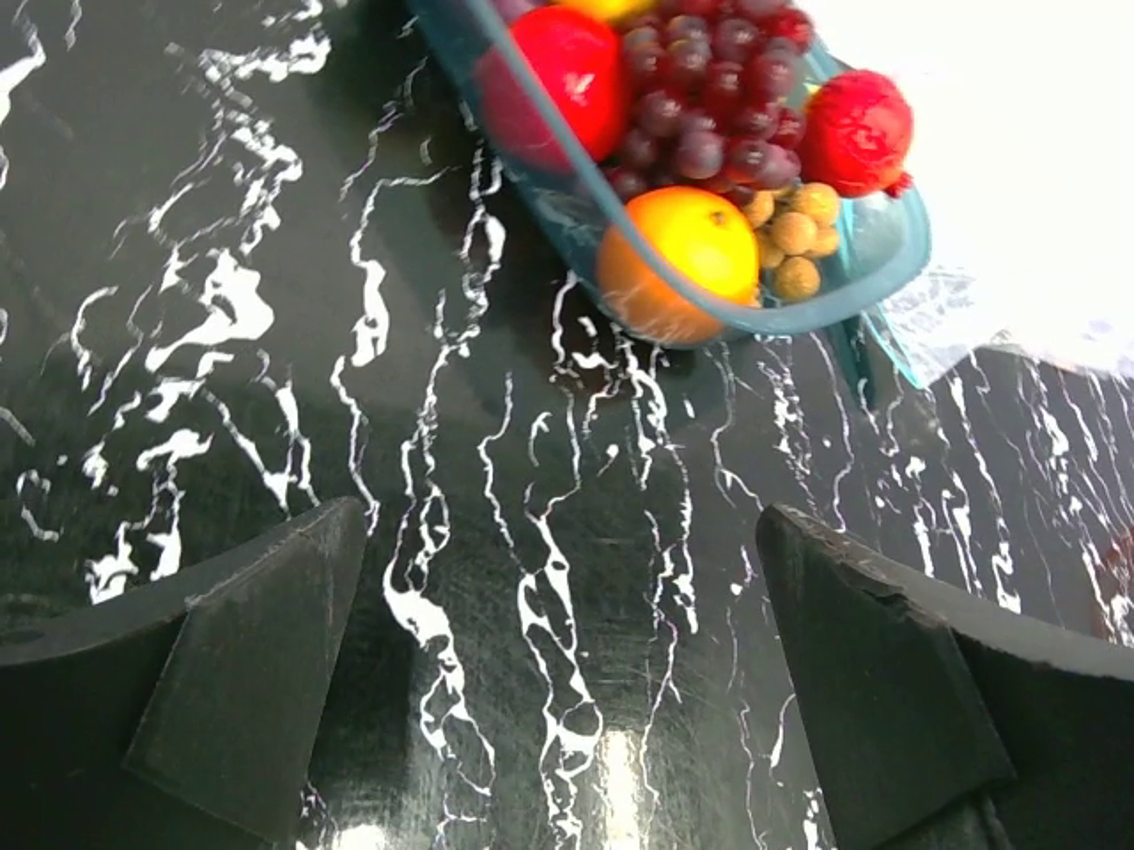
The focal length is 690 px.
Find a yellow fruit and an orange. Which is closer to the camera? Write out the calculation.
Yellow fruit: at (798, 282), depth ≈ 40.1 cm
Orange: at (691, 225), depth ≈ 31.2 cm
Comparison: 31.2 < 40.1
Closer: orange
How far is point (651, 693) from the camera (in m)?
0.292
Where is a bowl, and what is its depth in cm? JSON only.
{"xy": [883, 231], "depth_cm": 40.4}
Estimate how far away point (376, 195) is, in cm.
32.2
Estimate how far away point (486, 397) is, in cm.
30.9
